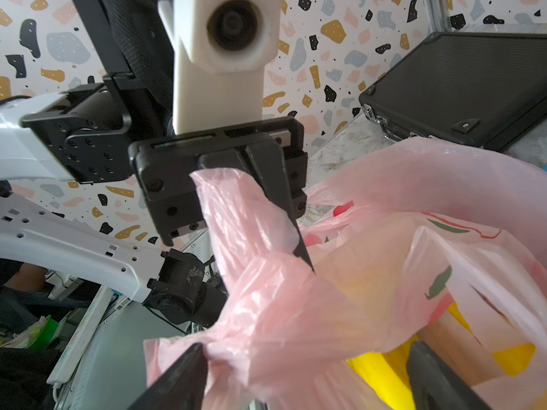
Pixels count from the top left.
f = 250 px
How should the TCP move, along its own three axes, to reach the black case at pixel column 479, row 78?
a: left 25.1 cm, then up 8.7 cm, then forward 35.5 cm
b: right 25.1 cm, then up 8.7 cm, then forward 35.5 cm
c: left 25.1 cm, then down 8.7 cm, then forward 35.5 cm
d: right 25.1 cm, then down 8.7 cm, then forward 35.5 cm
b
Exercise: find the lateral displacement from the fingertips to the bag handle at pixel column 235, row 211.
a: right 3.2 cm
b: left 3.2 cm
b
How far is the bag handle at pixel column 235, row 211 displaced vertically from the end effector's aim, in the end effector frame?
a: up 4.0 cm
b: down 4.0 cm
a
how far do the fingers have to go forward to get to the bag handle at pixel column 235, row 211
a: 3.3 cm
b: 5.6 cm
a
